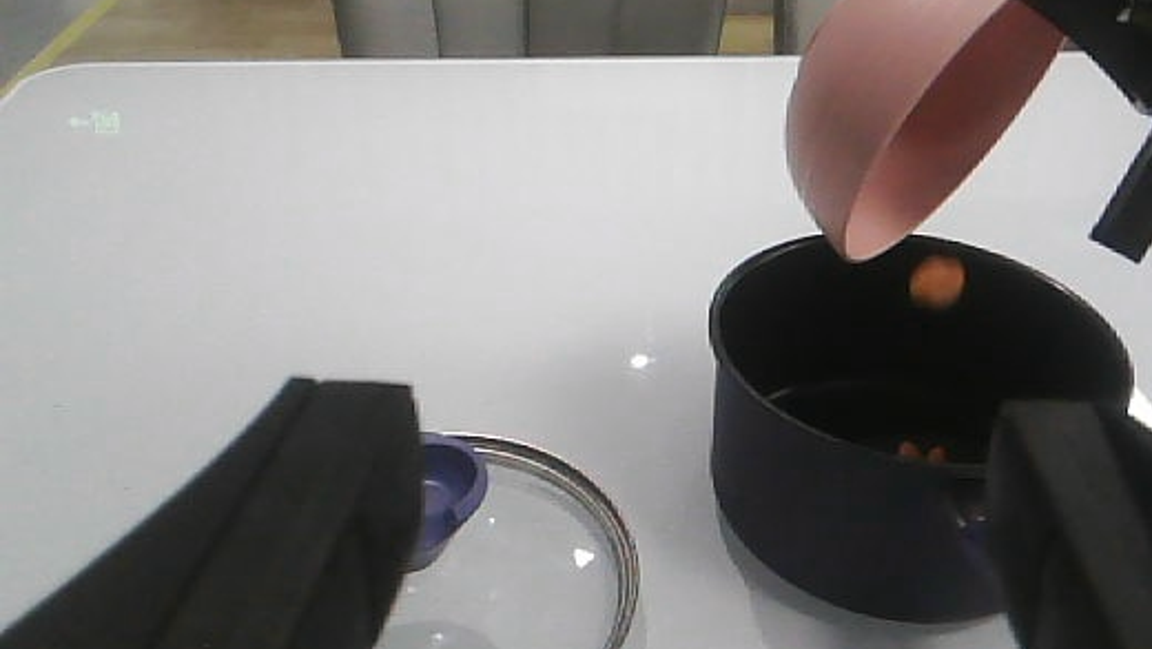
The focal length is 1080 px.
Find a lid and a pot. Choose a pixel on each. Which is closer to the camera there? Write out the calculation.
Lid: at (499, 639), depth: about 40.5 cm
Pot: at (865, 373), depth: about 54.1 cm
Depths: 40.5 < 54.1
Answer: lid
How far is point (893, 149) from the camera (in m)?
0.444
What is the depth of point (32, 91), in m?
0.816
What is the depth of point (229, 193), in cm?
69.9
